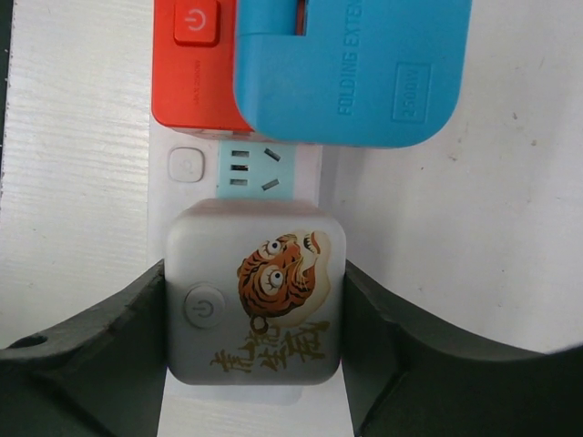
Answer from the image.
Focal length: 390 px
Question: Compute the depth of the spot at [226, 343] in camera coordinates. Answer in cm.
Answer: 11.8 cm

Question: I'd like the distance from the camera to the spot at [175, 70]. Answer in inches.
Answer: 4.5 in

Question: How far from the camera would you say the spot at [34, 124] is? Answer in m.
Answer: 0.196 m

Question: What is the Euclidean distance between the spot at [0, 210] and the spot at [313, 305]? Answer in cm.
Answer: 18.7 cm

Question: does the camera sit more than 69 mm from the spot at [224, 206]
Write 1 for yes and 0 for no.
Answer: 1

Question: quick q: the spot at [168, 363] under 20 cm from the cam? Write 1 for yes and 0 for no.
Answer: 1

